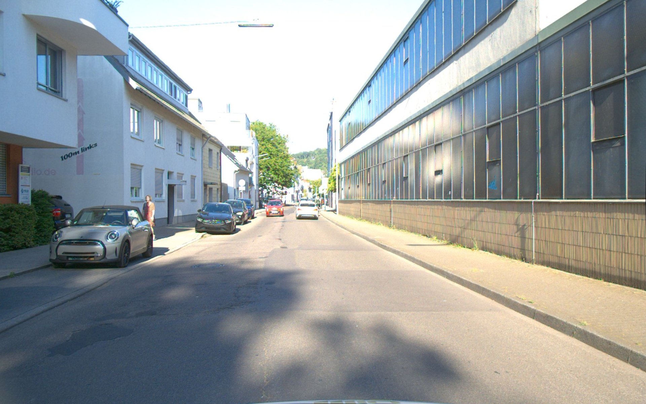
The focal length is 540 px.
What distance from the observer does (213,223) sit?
83.1ft

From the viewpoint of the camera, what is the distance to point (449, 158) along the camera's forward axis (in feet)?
59.9

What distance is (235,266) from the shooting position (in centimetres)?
1304

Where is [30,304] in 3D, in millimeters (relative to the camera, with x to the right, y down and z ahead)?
(-4785, 1619, 8722)

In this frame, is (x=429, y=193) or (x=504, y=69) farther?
(x=429, y=193)

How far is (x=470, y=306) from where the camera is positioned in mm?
8183

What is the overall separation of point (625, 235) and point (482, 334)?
381 cm

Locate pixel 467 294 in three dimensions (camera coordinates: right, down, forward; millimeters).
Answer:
(2374, 1554, 9271)

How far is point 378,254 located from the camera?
1638 cm

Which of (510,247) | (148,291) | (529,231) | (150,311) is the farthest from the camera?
(510,247)

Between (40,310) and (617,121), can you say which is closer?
(40,310)

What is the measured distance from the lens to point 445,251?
15.5 metres

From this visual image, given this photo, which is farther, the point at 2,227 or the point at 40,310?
the point at 2,227

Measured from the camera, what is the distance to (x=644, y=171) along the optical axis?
8.60 metres

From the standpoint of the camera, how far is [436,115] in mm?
19604

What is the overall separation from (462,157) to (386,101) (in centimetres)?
1257

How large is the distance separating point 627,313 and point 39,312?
8.45 metres

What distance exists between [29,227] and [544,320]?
1505 cm

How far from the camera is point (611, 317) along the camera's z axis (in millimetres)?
6706

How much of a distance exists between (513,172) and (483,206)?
5.77ft

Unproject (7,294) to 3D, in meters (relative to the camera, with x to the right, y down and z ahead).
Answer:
(-5.77, 1.64, 9.77)

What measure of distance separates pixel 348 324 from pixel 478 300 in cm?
280

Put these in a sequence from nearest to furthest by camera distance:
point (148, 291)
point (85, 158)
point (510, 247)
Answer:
point (148, 291) < point (510, 247) < point (85, 158)
